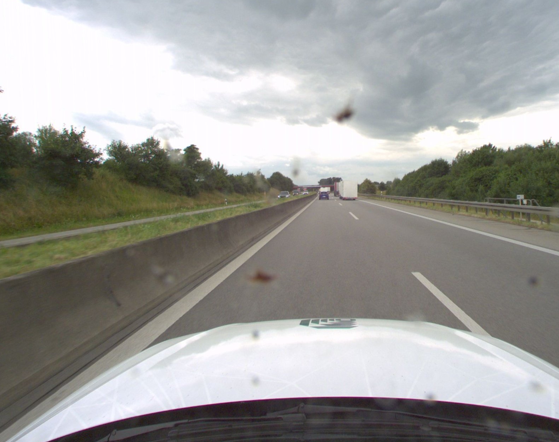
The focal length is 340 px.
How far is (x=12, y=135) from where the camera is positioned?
2647 centimetres

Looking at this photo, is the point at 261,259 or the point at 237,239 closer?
the point at 261,259

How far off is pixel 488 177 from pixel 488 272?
5742cm

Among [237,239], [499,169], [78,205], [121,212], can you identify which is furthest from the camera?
[499,169]

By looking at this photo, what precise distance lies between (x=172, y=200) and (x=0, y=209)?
23.8m

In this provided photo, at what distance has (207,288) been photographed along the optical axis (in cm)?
573

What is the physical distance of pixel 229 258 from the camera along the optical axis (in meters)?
8.22

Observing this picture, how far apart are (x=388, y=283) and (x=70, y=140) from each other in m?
34.7

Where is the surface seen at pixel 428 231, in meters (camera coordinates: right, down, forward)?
(5.39, 0.37, 11.79)

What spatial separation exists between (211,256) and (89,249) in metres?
2.79

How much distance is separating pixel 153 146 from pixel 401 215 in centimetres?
3901

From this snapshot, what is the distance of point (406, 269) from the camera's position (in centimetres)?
629

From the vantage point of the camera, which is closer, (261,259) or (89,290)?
(89,290)

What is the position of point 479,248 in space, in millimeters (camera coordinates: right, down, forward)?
(4999, 696, 8085)

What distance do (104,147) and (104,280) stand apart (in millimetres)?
43810

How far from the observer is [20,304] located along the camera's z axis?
10.7ft

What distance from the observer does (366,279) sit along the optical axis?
5.80m

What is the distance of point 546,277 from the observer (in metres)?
5.29

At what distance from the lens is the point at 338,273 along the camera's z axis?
6259 millimetres

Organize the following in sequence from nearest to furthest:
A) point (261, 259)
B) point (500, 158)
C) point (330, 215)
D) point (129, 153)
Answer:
point (261, 259) < point (330, 215) < point (129, 153) < point (500, 158)

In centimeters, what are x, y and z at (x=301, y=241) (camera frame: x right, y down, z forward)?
(73, 58, 1041)

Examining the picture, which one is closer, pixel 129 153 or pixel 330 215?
pixel 330 215

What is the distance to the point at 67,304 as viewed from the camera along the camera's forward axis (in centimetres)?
375
